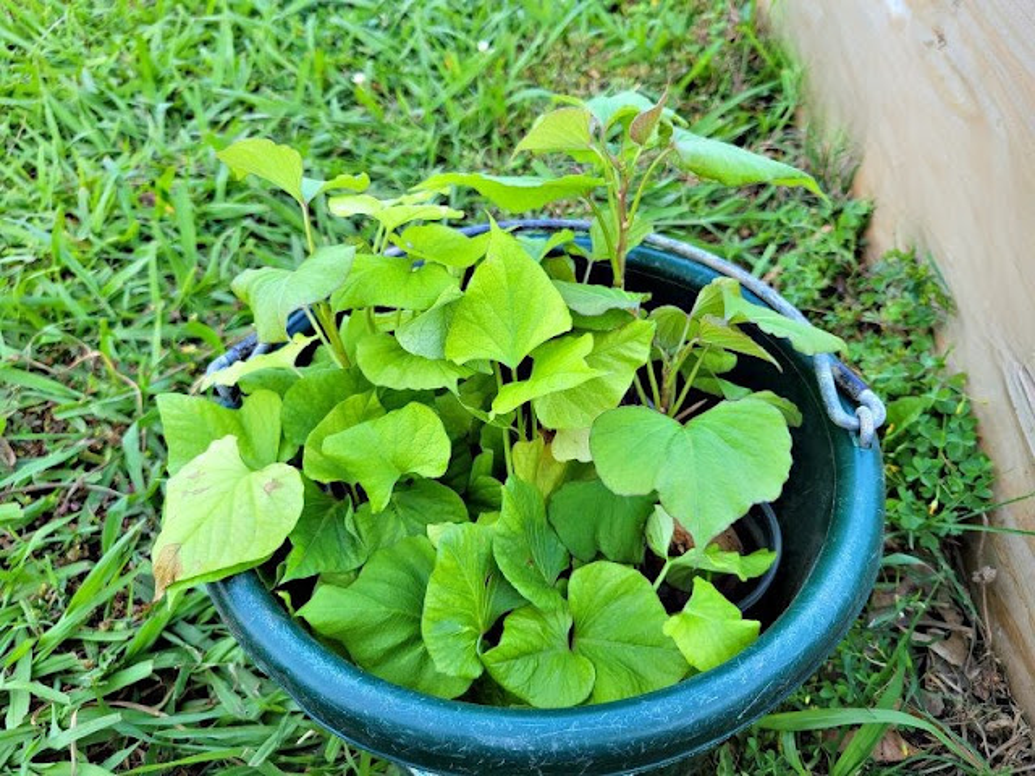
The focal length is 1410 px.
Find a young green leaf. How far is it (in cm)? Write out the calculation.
Location: (696, 461)
Edge pixels: (594, 455), (789, 466)
Apparent size = √((789 - 594)² + (466 - 455)²) = 195 px
Actual size ≈ 9.1 cm
Depth = focal length × actual size / apparent size = 1410 × 9.1 / 195 = 65.8 cm
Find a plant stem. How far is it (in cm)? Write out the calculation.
Location: (505, 430)
Edge pixels: (495, 361), (511, 474)
Apparent size = √((511 - 495)² + (474 - 361)²) = 114 px
Actual size ≈ 6.0 cm
Depth = focal length × actual size / apparent size = 1410 × 6.0 / 114 = 74.2 cm
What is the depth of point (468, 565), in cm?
67.2
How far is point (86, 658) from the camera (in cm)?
92.6
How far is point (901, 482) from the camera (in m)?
0.95
